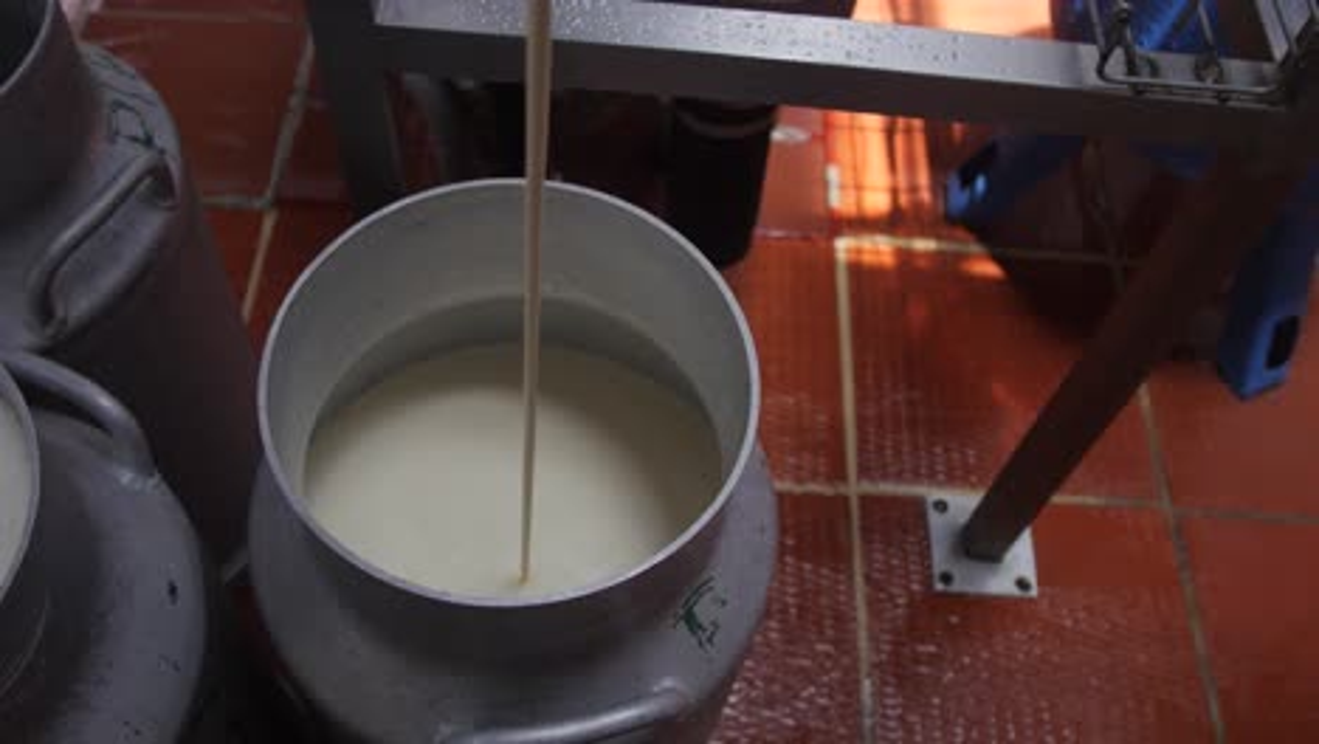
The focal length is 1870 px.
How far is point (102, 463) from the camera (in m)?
1.133
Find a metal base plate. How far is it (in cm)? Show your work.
Location: (973, 570)
Edges: (925, 514), (1035, 596)
Apparent size = √((1035 − 925)² + (596 − 514)²) = 137 px
Actual size ≈ 11.5 cm
Depth = focal length × actual size ÷ apparent size = 1870 × 11.5 ÷ 137 = 157.0 cm
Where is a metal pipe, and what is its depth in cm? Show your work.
Location: (1131, 342)
Edges: (970, 556), (1275, 156)
Apparent size = √((1275 − 970)² + (556 − 156)²) = 503 px
Actual size ≈ 34.6 cm
Depth = focal length × actual size ÷ apparent size = 1870 × 34.6 ÷ 503 = 128.6 cm
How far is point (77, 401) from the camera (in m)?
1.113
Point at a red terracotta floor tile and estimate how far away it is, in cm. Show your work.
Location: (965, 376)
Edges: (849, 283), (1151, 497)
Apparent size = √((1151 − 849)² + (497 − 283)²) = 370 px
Actual size ≈ 33.5 cm
Depth = focal length × actual size ÷ apparent size = 1870 × 33.5 ÷ 370 = 169.3 cm
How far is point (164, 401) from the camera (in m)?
1.319
